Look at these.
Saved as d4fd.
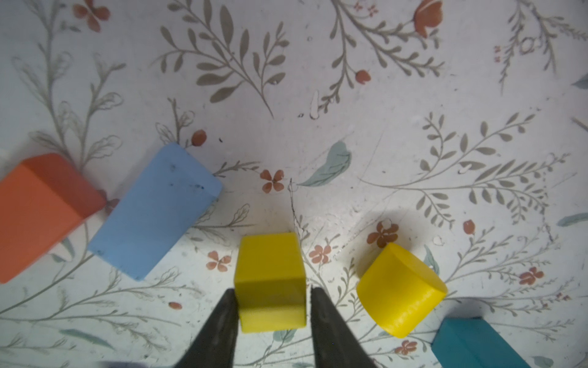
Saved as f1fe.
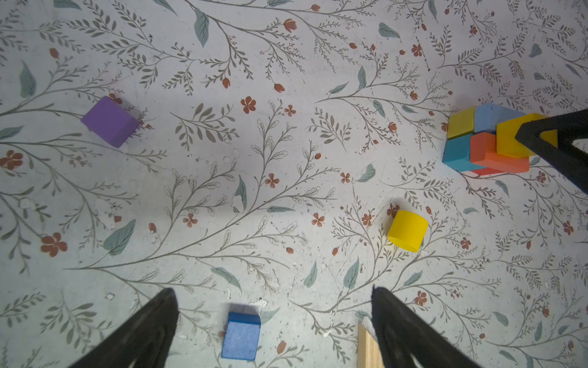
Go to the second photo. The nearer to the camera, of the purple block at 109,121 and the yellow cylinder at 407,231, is the purple block.
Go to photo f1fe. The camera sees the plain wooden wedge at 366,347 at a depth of 20.1 centimeters.
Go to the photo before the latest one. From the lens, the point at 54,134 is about 9.1 centimeters away.
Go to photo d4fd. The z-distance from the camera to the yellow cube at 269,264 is 9.1 centimeters.
